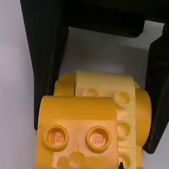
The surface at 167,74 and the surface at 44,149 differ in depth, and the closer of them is the surface at 44,149.
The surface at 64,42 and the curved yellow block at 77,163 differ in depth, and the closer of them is the curved yellow block at 77,163.
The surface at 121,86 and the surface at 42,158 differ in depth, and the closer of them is the surface at 42,158.
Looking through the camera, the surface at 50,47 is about twelve centimetres away.
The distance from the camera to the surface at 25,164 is fourteen centimetres.
